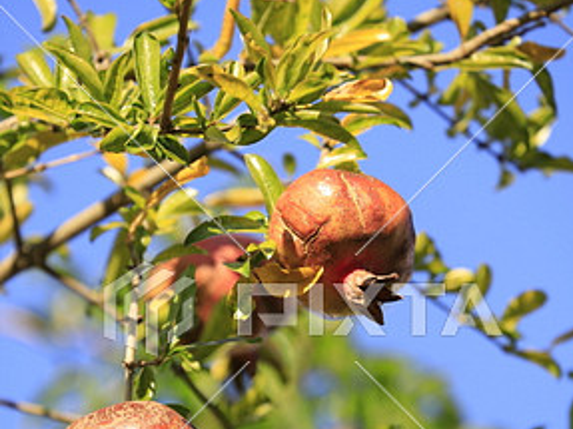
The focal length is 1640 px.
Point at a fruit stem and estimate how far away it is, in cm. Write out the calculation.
Pixel: (130, 336)
Endpoints: (126, 400), (136, 268)
Apparent span = √((136 − 126)² + (400 − 268)²) = 132 px
Real span ≈ 6.6 cm
Depth = focal length × real span / apparent span = 1640 × 6.6 / 132 = 82.0 cm
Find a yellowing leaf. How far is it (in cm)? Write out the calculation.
Pixel: (362, 90)
Endpoints: (324, 96), (392, 88)
Apparent span = √((392 − 324)² + (96 − 88)²) = 68 px
Real span ≈ 3.6 cm
Depth = focal length × real span / apparent span = 1640 × 3.6 / 68 = 86.8 cm
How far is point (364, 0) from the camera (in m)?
1.011
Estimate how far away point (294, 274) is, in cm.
80.0
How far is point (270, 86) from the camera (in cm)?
79.9
